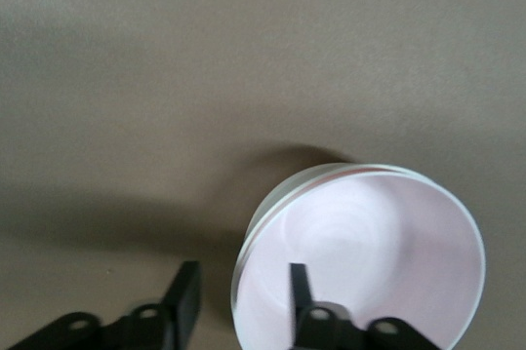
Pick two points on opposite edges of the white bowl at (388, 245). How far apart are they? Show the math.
Real size ≈ 12.2 cm
Opposite edges: (232, 286), (482, 239)
Size in pixels = √((482 - 232)² + (286 - 239)²) = 254 px
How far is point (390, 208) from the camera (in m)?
0.202
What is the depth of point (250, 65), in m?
0.190
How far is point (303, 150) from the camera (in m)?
0.202
